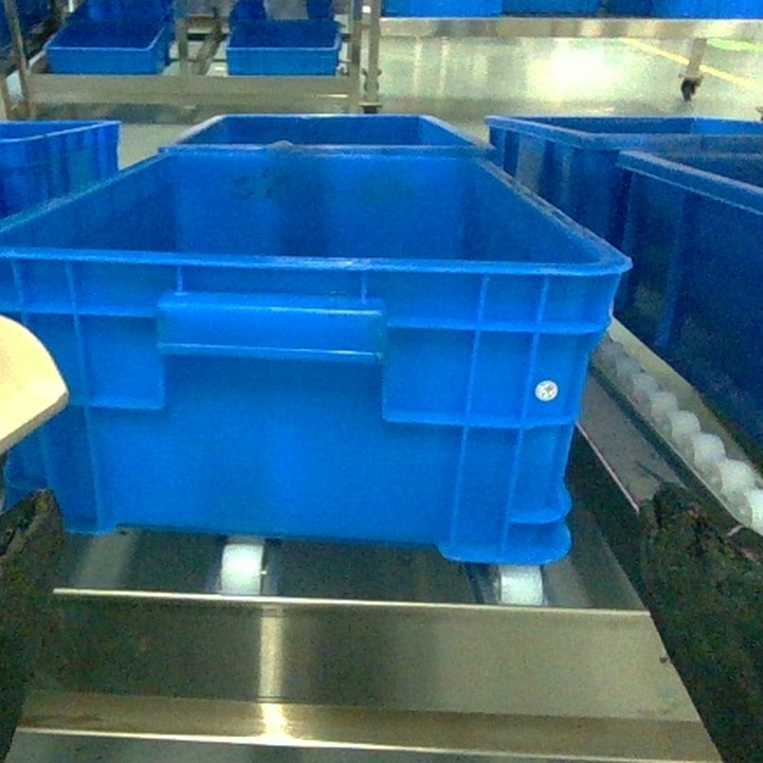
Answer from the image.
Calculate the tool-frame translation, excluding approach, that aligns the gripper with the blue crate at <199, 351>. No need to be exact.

0.05 metres to the left, then 0.08 metres down

